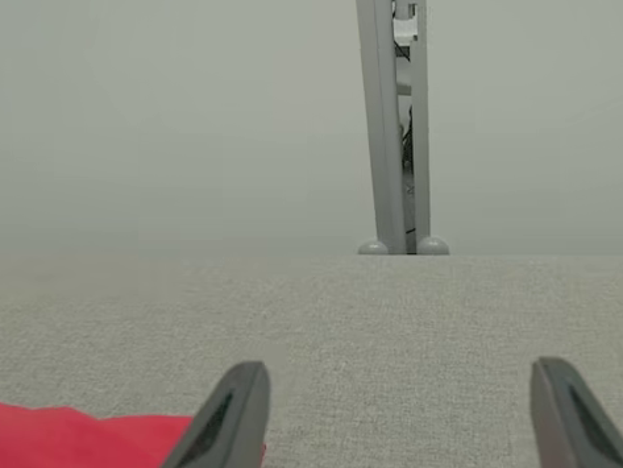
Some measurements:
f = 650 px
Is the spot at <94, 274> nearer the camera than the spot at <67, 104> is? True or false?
true
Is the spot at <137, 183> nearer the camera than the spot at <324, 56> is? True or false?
false
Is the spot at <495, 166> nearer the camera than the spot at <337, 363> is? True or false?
false
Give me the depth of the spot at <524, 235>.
0.759 m
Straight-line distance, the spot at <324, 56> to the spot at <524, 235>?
0.304 m
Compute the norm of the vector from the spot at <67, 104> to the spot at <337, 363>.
0.584 m
